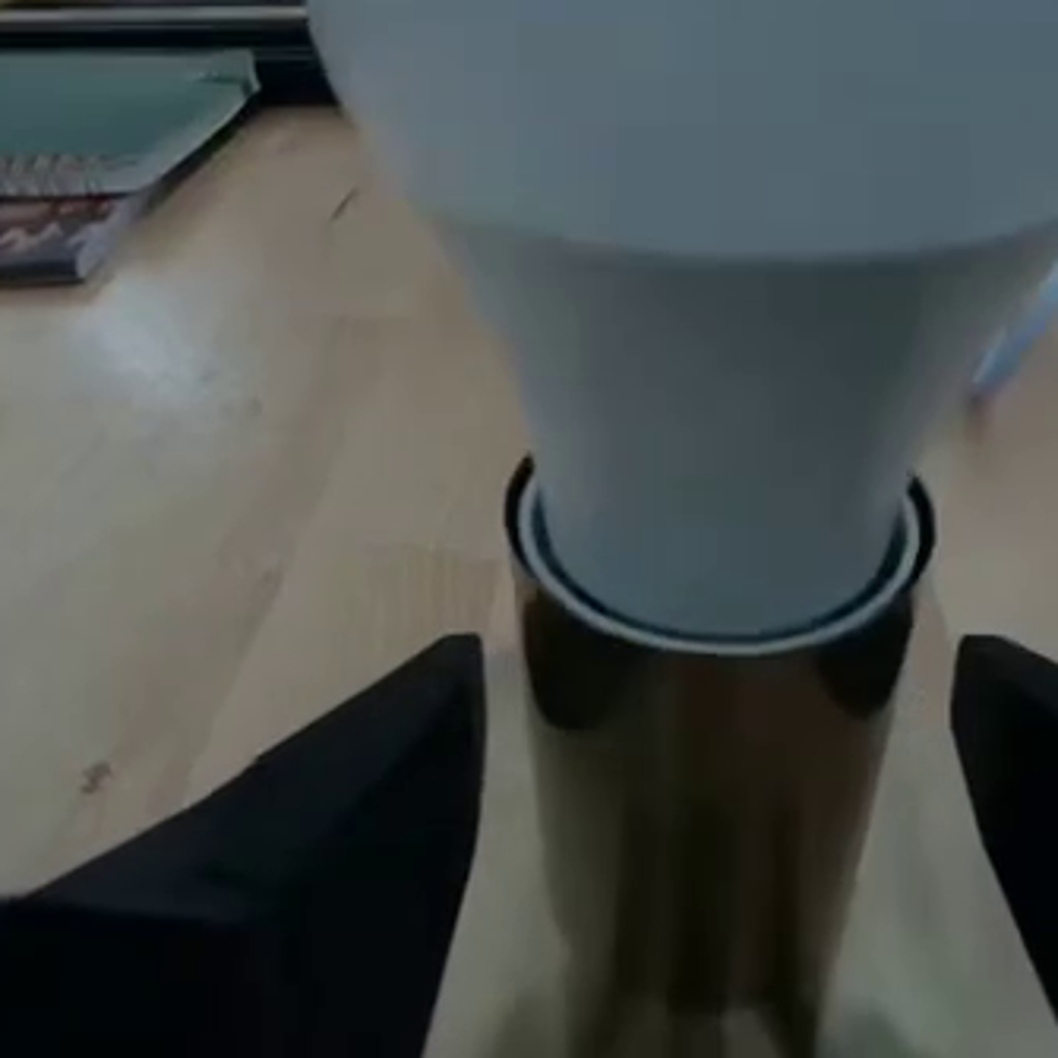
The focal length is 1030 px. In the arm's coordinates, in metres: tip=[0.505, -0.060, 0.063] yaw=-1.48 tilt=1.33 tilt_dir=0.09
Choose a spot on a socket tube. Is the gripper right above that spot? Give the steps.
Socket tube: pixel (712, 756)
Spot straight below the gripper: (692, 981)
Offset right in the image ~ -0.001 m
Offset up in the image ~ -0.014 m (measured in the arm's xy plane; from this camera angle, the point appears above the landing spot)
Image right, in the arm's axes = (cos(yaw), sin(yaw)) = (cos(-1.48), sin(-1.48)) = (0.091, -0.996)
Image up, in the arm's axes = (-sin(yaw), cos(yaw)) = (0.996, 0.091)
Move = offset right * image right + offset up * image up = -0.001 * (0.091, -0.996) + (-0.014) * (0.996, 0.091) = (-0.014, 0.000) m
Target = tip + move = (0.505, -0.060) + (-0.014, 0.000) = (0.491, -0.060) m
Distance to move = sqrt((-0.014)**2 + 0.000**2) = 0.014 m
Lined up (within 0.02 m)? 0.014 < 0.02, so yes
